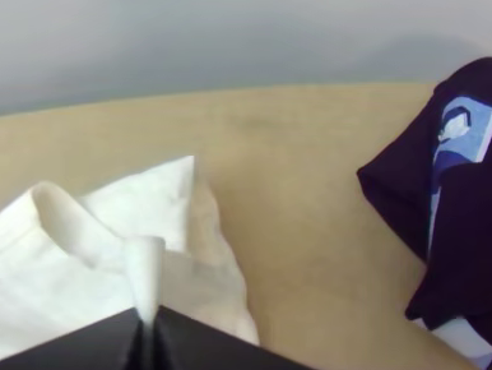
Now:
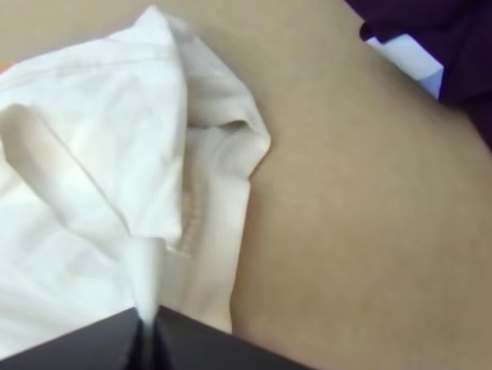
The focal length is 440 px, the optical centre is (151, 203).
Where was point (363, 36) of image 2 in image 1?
[410, 309]
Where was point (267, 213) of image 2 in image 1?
out of view
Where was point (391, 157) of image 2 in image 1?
out of view
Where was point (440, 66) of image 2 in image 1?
out of view
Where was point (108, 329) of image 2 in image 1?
on the gripper
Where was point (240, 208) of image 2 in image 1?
out of view
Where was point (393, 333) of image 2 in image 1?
out of view
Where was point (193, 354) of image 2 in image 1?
on the gripper
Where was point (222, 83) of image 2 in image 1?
out of view
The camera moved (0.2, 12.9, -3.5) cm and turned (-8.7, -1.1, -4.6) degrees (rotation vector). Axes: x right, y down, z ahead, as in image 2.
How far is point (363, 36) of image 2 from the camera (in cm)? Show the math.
In image 1: (410, 309)
Lens distortion: too large to triangulate
Depth by eye ≈ 21.3 cm
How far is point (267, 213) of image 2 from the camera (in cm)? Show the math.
In image 1: out of view, so can't triangulate
Depth by eye ≈ 21.3 cm
